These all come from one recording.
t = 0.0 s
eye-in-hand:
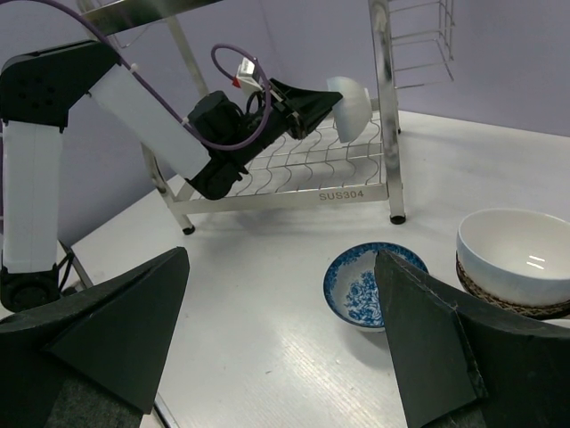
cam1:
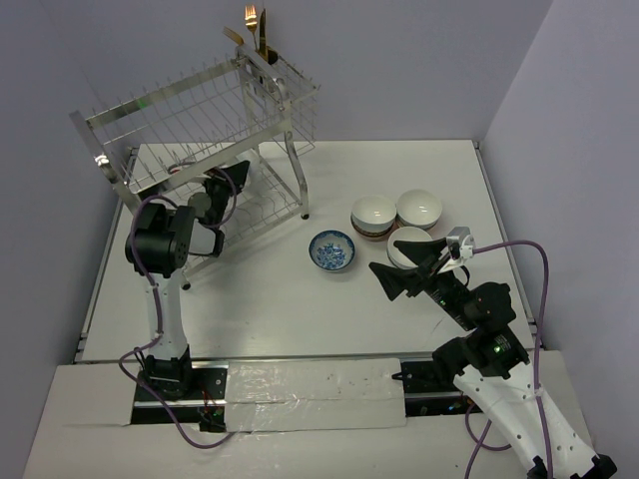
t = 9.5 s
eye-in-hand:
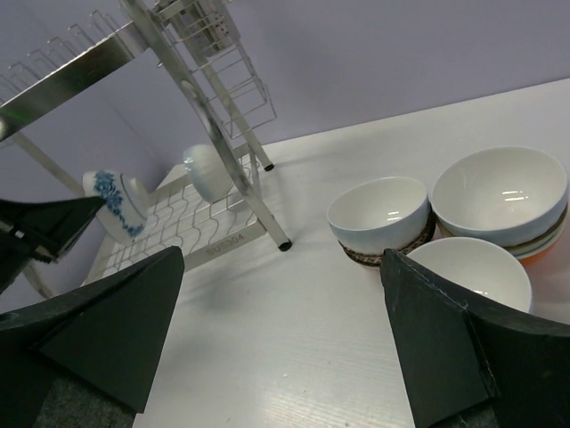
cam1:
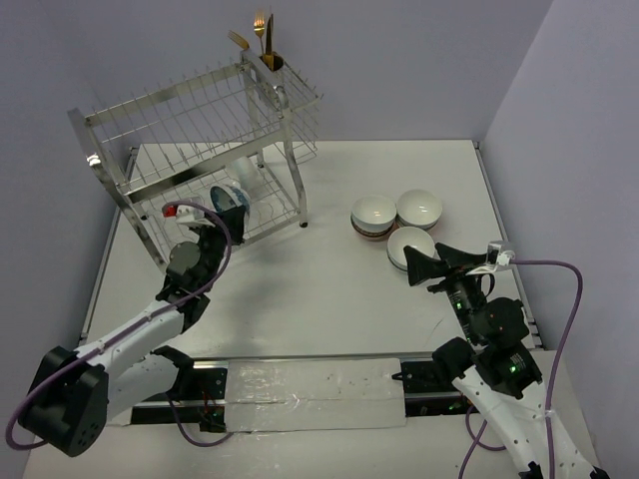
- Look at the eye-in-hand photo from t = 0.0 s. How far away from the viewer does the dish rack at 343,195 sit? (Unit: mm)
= 511
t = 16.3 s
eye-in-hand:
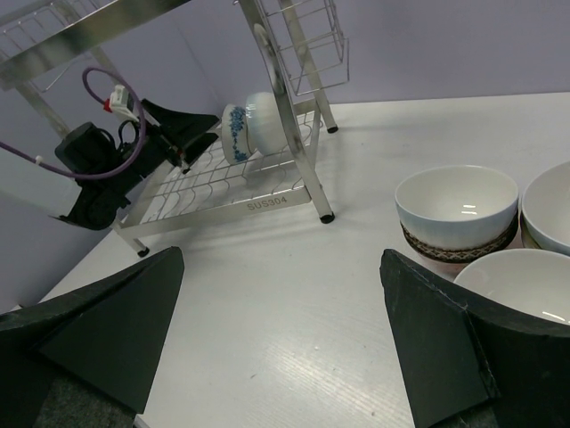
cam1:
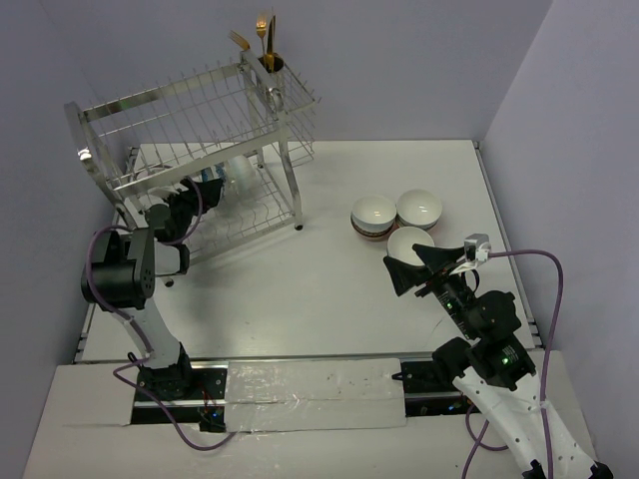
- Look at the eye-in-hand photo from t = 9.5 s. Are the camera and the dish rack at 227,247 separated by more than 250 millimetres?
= yes
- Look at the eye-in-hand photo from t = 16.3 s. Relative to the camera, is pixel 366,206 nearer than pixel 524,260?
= no
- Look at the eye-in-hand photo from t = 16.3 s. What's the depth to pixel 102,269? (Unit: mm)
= 709
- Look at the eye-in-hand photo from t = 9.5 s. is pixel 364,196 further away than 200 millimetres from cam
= yes
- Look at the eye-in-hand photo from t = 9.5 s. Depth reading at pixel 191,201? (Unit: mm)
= 840
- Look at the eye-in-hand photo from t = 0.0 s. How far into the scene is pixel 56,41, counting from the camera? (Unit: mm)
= 663
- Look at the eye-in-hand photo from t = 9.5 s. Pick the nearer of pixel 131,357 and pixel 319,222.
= pixel 131,357
